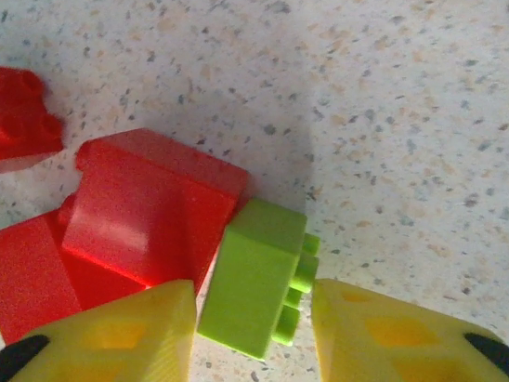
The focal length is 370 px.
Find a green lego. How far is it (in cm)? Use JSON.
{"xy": [261, 280], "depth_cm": 8.9}
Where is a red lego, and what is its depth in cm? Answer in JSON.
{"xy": [149, 210], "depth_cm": 9.2}
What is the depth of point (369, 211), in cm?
11.2
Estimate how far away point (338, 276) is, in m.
0.117
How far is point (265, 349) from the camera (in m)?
0.091
